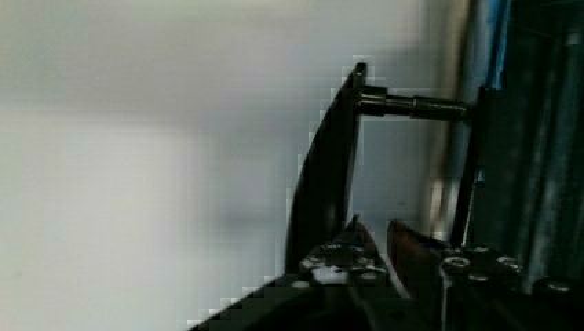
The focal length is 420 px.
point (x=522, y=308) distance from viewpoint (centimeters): 9.0
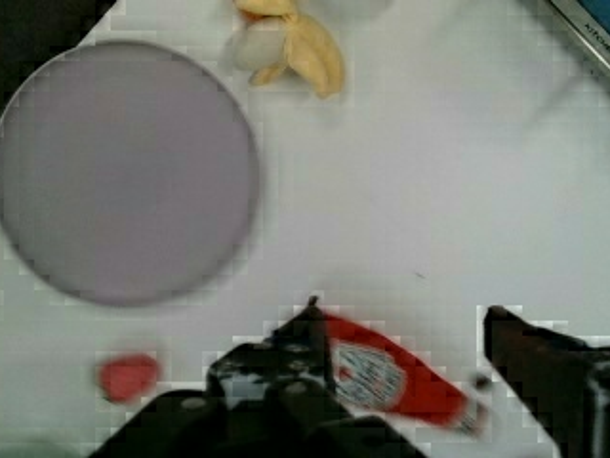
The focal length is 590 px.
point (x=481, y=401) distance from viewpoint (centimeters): 58.2
